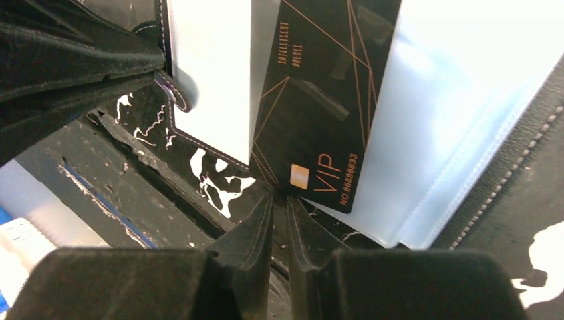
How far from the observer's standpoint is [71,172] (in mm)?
260

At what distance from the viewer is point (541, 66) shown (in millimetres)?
80

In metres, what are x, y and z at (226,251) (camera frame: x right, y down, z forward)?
(-0.015, 0.023, 0.077)

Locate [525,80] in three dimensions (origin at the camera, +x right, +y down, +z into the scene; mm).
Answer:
(71, -24, 83)

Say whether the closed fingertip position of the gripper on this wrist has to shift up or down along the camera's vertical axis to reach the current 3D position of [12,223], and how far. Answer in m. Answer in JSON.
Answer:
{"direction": "down", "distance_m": 0.058}

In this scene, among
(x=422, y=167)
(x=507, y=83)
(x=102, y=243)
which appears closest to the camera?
(x=507, y=83)

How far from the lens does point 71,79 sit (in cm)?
9.0

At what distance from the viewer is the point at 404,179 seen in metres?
0.113

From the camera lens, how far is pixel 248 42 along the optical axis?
116 mm

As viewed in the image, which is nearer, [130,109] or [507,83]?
[507,83]

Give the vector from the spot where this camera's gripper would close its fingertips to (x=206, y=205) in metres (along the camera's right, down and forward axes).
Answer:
(-0.049, 0.010, 0.045)

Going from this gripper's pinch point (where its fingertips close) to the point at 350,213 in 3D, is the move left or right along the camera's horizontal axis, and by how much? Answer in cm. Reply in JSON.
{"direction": "right", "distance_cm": 3.3}

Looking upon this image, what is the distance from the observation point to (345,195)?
127 millimetres

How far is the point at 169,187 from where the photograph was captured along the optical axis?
0.217 m

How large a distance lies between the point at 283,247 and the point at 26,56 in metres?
0.141

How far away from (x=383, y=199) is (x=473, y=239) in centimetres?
3.9

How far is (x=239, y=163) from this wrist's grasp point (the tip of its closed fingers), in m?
0.028

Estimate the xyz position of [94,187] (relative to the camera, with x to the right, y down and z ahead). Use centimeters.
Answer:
(-16.6, 2.1, 25.3)

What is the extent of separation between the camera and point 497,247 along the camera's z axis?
113mm

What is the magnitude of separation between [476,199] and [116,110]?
206 mm

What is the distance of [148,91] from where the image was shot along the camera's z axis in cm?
16.8

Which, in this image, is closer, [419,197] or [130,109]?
[419,197]

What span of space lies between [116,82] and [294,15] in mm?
75

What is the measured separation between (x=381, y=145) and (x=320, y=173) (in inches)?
1.15

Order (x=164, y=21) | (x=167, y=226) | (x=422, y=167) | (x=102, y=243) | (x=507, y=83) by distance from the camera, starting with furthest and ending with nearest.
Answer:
(x=102, y=243)
(x=167, y=226)
(x=164, y=21)
(x=422, y=167)
(x=507, y=83)

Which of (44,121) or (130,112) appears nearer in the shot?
(44,121)

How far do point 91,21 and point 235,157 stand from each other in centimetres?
8.2
